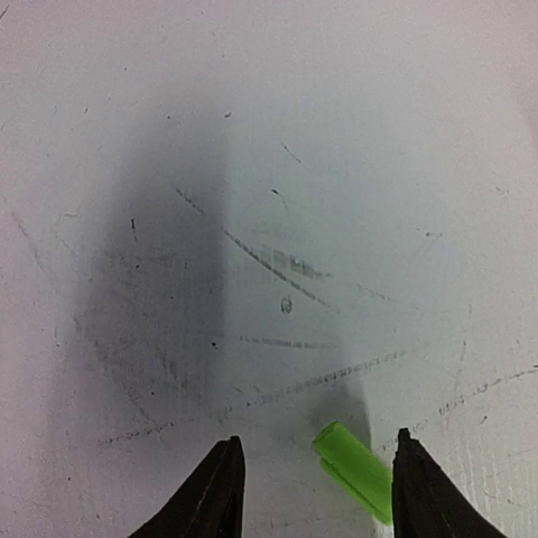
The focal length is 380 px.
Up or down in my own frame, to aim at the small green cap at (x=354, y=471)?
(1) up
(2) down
(2)
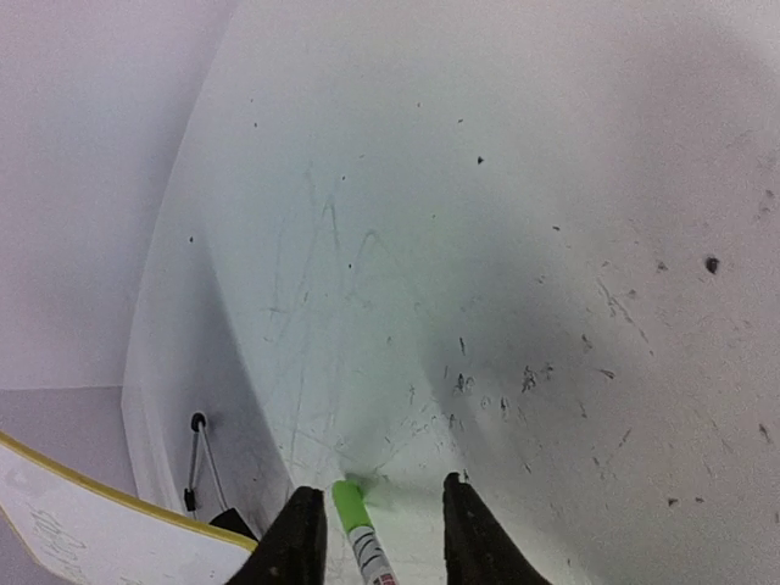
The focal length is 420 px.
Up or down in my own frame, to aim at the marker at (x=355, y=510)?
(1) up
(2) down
(2)
